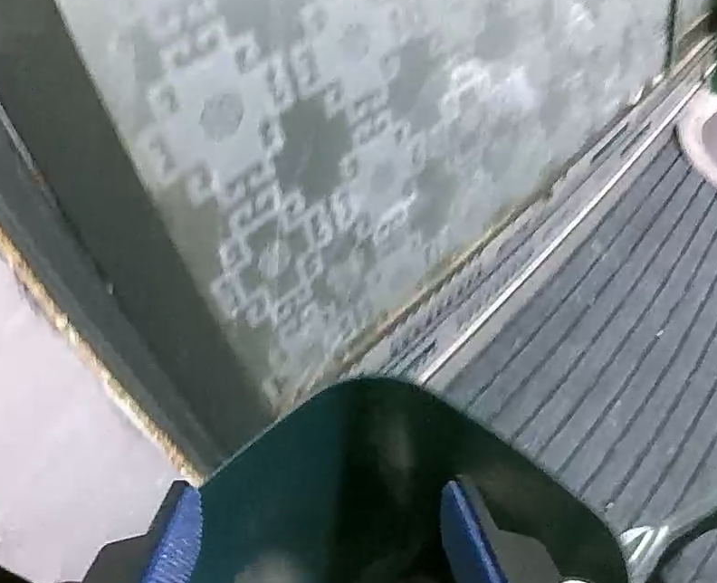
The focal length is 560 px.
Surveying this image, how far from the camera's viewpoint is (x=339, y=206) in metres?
0.42

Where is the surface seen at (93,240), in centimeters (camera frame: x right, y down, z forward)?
(-13.9, -2.9, 26.9)

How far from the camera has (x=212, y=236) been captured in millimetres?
345

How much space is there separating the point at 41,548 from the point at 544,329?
60.2 centimetres

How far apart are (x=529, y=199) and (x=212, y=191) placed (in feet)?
1.42

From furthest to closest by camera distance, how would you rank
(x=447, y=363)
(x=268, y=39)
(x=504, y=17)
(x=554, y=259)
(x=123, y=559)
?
(x=554, y=259), (x=447, y=363), (x=504, y=17), (x=268, y=39), (x=123, y=559)

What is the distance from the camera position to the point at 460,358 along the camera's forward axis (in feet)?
2.10

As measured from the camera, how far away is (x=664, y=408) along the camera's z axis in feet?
1.89

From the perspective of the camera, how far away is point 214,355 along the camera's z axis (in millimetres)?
384

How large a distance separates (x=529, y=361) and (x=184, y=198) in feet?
1.57

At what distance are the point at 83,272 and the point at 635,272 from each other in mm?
703

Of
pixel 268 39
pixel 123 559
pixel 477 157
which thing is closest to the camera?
pixel 123 559

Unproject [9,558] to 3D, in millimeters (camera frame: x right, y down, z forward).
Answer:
(-217, 163, 268)

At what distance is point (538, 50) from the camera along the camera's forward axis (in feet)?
1.69

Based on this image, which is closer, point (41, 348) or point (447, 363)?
point (41, 348)

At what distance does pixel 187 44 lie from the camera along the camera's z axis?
270 millimetres

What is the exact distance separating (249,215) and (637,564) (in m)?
0.37

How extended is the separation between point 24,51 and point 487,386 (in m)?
0.58

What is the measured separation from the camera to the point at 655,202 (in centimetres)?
81.3

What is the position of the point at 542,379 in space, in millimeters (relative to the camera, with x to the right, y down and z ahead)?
(221, 102, 633)

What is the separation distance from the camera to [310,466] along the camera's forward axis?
1.166 ft

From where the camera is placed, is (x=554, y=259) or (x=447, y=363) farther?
(x=554, y=259)

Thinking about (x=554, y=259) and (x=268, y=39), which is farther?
(x=554, y=259)
